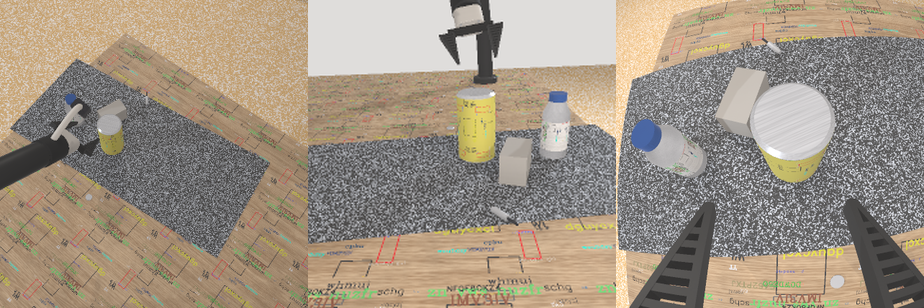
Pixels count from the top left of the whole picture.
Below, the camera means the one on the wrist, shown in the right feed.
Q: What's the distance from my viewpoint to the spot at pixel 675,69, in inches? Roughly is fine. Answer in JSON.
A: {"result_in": 13}
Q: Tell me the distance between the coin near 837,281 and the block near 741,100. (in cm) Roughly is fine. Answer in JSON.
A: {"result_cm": 25}
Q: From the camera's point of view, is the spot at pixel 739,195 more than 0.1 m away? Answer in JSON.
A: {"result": true}
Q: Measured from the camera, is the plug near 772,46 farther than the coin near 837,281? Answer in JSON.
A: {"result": true}
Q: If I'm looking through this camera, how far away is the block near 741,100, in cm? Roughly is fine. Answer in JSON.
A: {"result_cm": 25}
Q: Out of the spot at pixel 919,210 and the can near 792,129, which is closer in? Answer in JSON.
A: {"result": "can near 792,129"}
